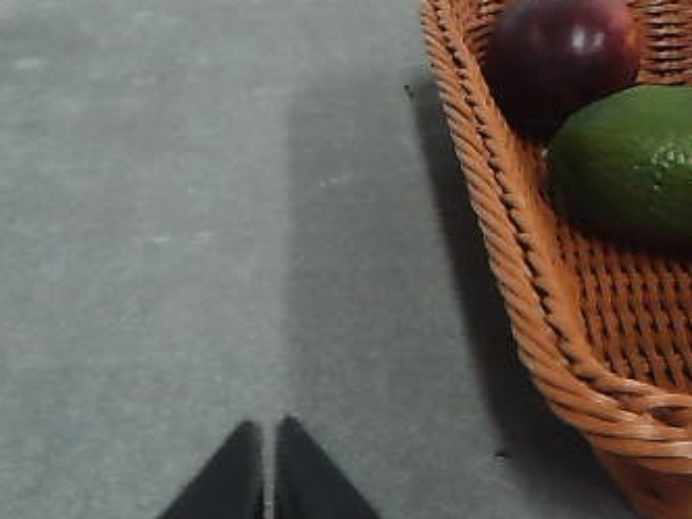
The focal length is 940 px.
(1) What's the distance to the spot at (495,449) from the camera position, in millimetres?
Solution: 279
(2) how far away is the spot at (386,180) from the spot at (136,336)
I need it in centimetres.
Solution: 13.5
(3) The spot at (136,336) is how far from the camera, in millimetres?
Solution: 321
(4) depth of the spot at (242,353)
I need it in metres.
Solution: 0.314
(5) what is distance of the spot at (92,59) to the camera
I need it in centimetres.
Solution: 52.0
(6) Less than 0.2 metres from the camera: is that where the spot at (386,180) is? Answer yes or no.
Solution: no
